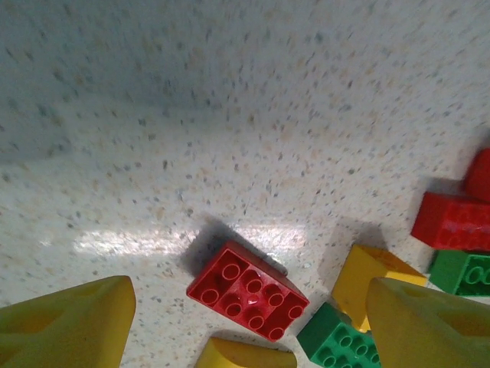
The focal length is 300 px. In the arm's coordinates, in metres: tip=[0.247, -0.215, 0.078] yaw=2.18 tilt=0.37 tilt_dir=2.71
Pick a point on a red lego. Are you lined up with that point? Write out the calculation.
Red lego: at (242, 287)
Going straight down, the gripper lands at: (208, 214)
Offset right in the image ≈ 0.012 m
Offset up in the image ≈ -0.035 m
Image right, in the arm's axes = (cos(yaw), sin(yaw)) = (cos(2.18), sin(2.18)) = (-0.572, 0.820)
Image up, in the arm's axes = (-sin(yaw), cos(yaw)) = (-0.820, -0.572)
Move = offset right * image right + offset up * image up = 0.012 * (-0.572, 0.820) + (-0.035) * (-0.820, -0.572) = (0.022, 0.030) m
Goal = tip + move = (0.247, -0.215) + (0.022, 0.030) = (0.269, -0.185) m
Distance to move = sqrt(0.022^2 + 0.030^2) = 0.037 m
Lined up (within 0.02 m)? 0.037 >= 0.02, so no
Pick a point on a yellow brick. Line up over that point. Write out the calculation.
Yellow brick: at (366, 262)
Going straight down, the gripper lands at: (208, 214)
Offset right in the image ≈ 0.089 m
Offset up in the image ≈ -0.037 m
Image right, in the arm's axes = (cos(yaw), sin(yaw)) = (cos(2.18), sin(2.18)) = (-0.572, 0.820)
Image up, in the arm's axes = (-sin(yaw), cos(yaw)) = (-0.820, -0.572)
Move = offset right * image right + offset up * image up = 0.089 * (-0.572, 0.820) + (-0.037) * (-0.820, -0.572) = (-0.021, 0.094) m
Goal = tip + move = (0.247, -0.215) + (-0.021, 0.094) = (0.226, -0.121) m
Distance to move = sqrt((-0.021)^2 + 0.094^2) = 0.096 m
Lined up to begin with (within 0.02 m)? 0.096 >= 0.02, so no
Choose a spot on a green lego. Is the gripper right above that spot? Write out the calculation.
Green lego: at (331, 343)
Going straight down, the gripper lands at: (208, 214)
Offset right in the image ≈ 0.069 m
Offset up in the image ≈ -0.087 m
Image right, in the arm's axes = (cos(yaw), sin(yaw)) = (cos(2.18), sin(2.18)) = (-0.572, 0.820)
Image up, in the arm's axes = (-sin(yaw), cos(yaw)) = (-0.820, -0.572)
Move = offset right * image right + offset up * image up = 0.069 * (-0.572, 0.820) + (-0.087) * (-0.820, -0.572) = (0.032, 0.106) m
Goal = tip + move = (0.247, -0.215) + (0.032, 0.106) = (0.279, -0.109) m
Distance to move = sqrt(0.032^2 + 0.106^2) = 0.111 m
Lined up (within 0.02 m)? 0.111 >= 0.02, so no
